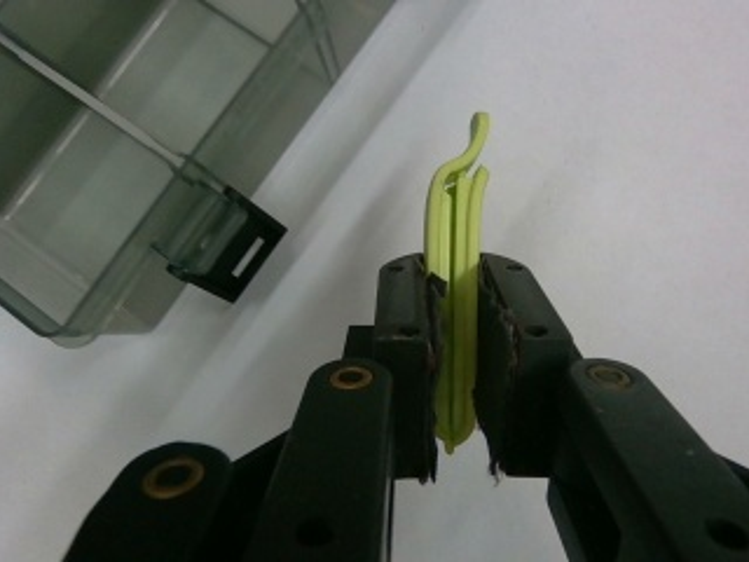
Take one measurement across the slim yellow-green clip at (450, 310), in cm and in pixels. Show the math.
Physical size ≈ 5.1 cm
Edge pixels: (443, 440), (459, 155)
Size in pixels = sqrt((459 - 443)^2 + (440 - 155)^2) = 285 px
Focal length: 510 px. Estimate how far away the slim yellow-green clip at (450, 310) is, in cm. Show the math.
Depth = focal length * physical size / size in pixels = 510 * 5.1 / 285 = 9.1 cm
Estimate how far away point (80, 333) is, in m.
0.116
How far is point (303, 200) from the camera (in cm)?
15.5
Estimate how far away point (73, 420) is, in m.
0.152
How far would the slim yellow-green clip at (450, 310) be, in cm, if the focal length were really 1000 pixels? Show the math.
Depth = focal length * physical size / size in pixels = 1000 * 5.1 / 285 = 17.9 cm
